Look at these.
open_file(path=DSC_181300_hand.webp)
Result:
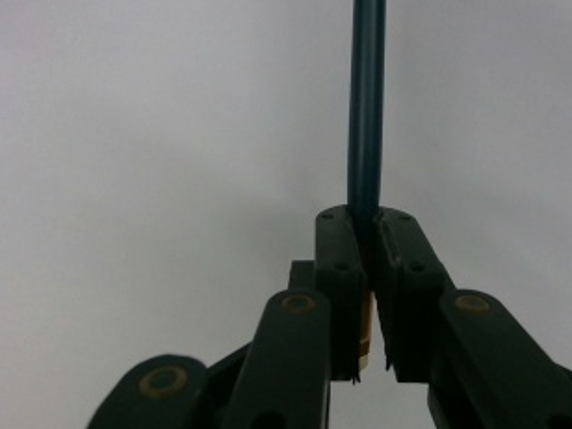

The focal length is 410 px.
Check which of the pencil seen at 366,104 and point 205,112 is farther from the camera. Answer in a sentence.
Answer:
Point 205,112 is the farther one.
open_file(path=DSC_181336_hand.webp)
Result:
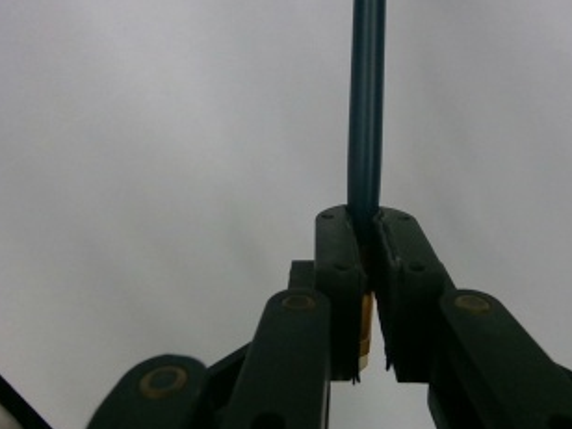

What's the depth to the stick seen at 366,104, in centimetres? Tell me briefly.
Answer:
7.9 centimeters, roughly.
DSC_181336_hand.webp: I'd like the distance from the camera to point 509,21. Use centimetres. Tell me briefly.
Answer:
14.9 centimeters from the camera.
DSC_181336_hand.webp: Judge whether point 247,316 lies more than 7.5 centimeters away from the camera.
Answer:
Yep.
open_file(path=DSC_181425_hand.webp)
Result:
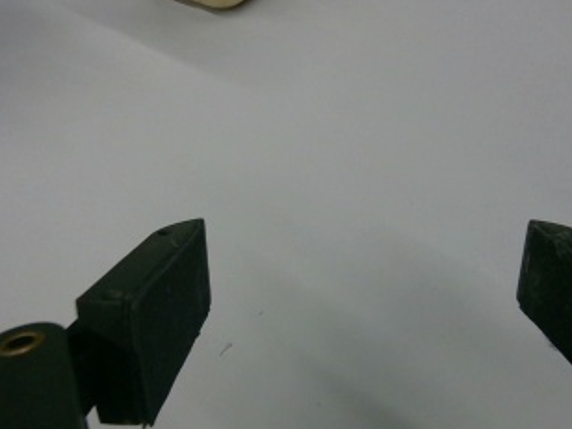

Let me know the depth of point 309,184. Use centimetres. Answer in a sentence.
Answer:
It's roughly 20.3 centimeters from the lens.
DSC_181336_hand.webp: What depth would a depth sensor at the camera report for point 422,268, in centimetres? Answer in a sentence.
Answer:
I'd estimate 7.1 centimeters.
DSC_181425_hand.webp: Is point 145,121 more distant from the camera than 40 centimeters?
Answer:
Nope.
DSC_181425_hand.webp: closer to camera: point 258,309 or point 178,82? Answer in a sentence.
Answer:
The nearer one is point 258,309.
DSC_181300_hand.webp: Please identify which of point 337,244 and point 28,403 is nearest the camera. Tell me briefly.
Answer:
Should be point 337,244.
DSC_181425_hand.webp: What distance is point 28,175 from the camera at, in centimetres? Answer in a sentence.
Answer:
I'd say 22.0 centimeters.
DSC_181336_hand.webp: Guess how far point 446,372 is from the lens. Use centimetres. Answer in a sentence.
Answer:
Its depth is about 6.4 centimeters.
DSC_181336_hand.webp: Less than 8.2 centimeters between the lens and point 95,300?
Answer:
Nope.
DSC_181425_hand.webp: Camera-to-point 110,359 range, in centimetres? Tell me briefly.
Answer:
Around 6.9 centimeters.
